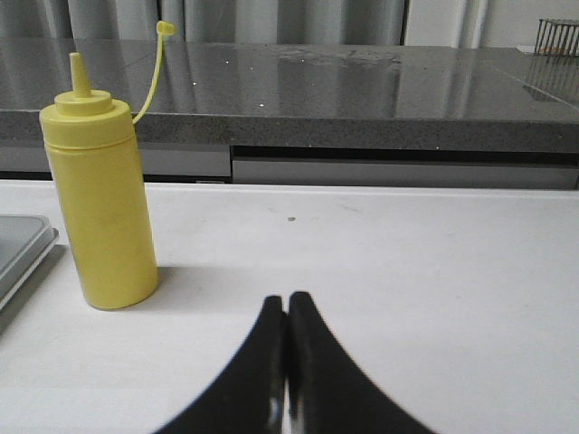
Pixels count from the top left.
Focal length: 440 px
front-most of the spot at pixel (517, 15), the spot at pixel (34, 240): the spot at pixel (34, 240)
3D distance between the spot at pixel (517, 15) and the spot at pixel (374, 202): 0.775 m
depth margin the spot at pixel (374, 202) over the spot at pixel (96, 361): 0.226 m
nearest pick (the spot at pixel (220, 212), the spot at pixel (392, 362)): the spot at pixel (392, 362)
true distance the spot at pixel (34, 240) to the spot at pixel (96, 361): 0.141 m
viewer distance to the spot at pixel (277, 361): 0.081 m
